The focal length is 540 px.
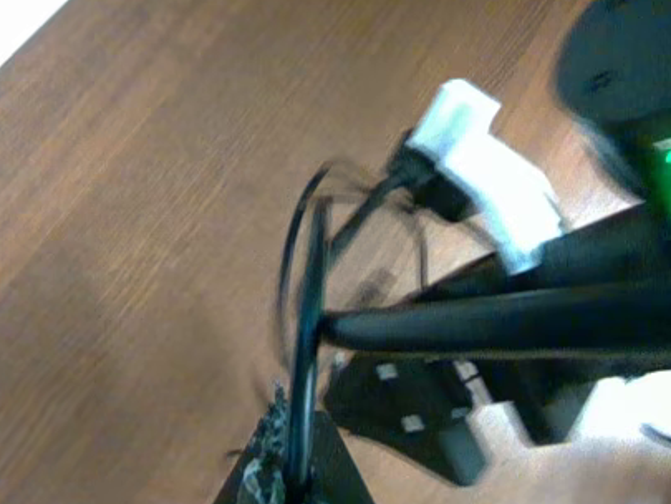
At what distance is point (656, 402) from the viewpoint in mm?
479

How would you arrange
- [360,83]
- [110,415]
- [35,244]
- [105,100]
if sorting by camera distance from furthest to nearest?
[360,83] > [105,100] > [35,244] > [110,415]

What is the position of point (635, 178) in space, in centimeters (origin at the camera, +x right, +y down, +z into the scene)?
(7.2, -1.8, 13.3)

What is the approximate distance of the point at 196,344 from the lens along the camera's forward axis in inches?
17.11

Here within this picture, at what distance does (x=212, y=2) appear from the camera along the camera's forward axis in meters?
0.54

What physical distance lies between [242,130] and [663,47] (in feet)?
1.38

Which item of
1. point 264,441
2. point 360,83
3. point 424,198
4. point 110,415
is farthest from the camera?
point 360,83

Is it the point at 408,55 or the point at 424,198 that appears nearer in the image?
the point at 424,198

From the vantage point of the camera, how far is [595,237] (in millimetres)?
190

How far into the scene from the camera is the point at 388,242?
48.7 cm

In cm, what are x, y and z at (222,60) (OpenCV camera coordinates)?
(-11.2, -18.9, 52.3)

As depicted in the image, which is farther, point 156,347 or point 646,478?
point 646,478

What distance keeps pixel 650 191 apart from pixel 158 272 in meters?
0.39

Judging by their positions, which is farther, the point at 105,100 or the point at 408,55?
the point at 408,55

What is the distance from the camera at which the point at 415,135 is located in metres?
0.22

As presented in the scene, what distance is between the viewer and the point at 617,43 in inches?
5.14

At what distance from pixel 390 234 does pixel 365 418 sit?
0.941 ft

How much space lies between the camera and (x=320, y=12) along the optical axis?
0.56m

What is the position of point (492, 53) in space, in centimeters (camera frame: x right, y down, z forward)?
(16.5, -20.9, 57.2)

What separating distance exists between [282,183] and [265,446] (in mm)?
425

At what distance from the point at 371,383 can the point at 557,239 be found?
8.8cm

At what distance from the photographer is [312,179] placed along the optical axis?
1.628 feet

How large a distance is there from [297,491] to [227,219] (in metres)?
0.42
